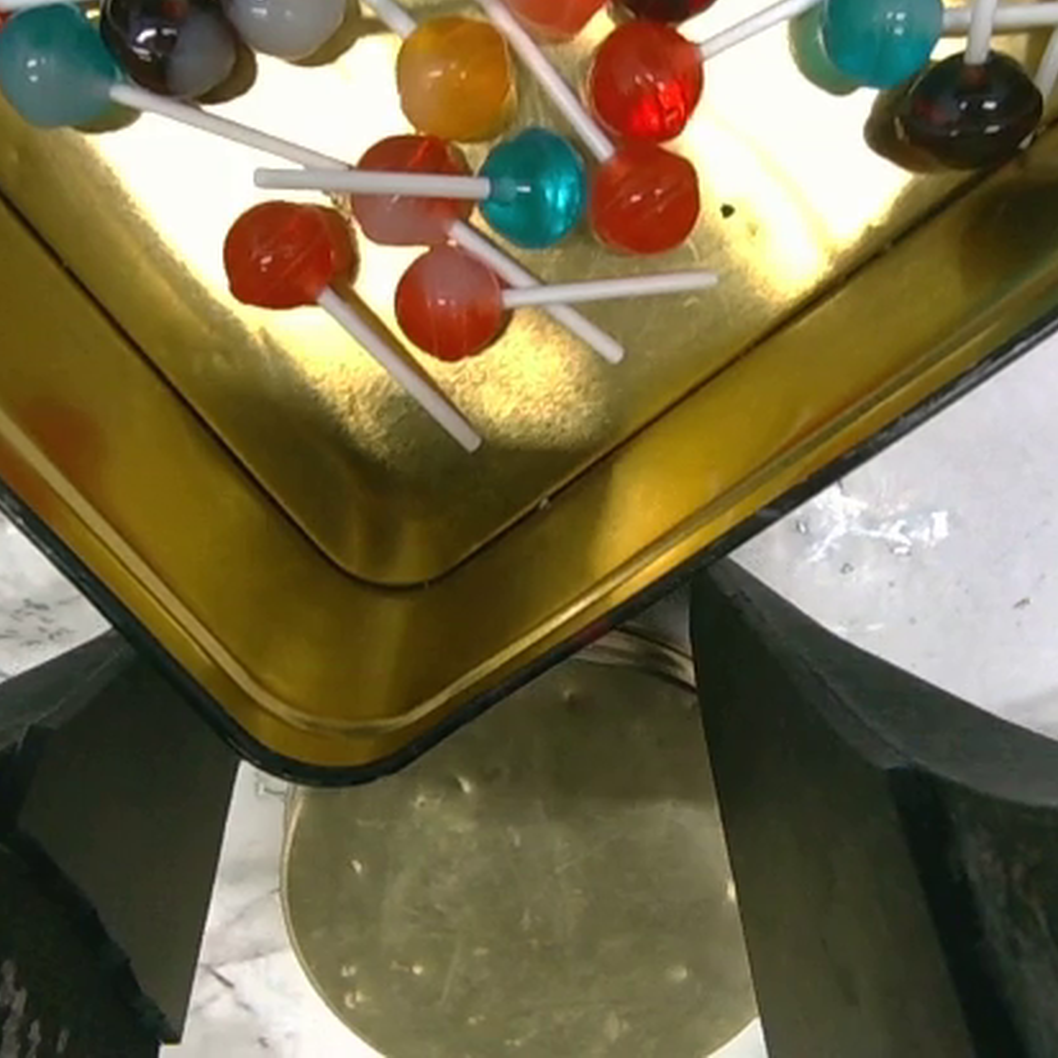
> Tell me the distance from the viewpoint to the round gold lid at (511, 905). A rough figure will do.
From the viewpoint of this photo, the round gold lid at (511, 905) is 0.15 metres away.
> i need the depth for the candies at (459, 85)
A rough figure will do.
The candies at (459, 85) sits 0.12 metres from the camera.
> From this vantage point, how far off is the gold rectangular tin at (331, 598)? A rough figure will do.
In this image, the depth of the gold rectangular tin at (331, 598) is roughly 0.14 metres.
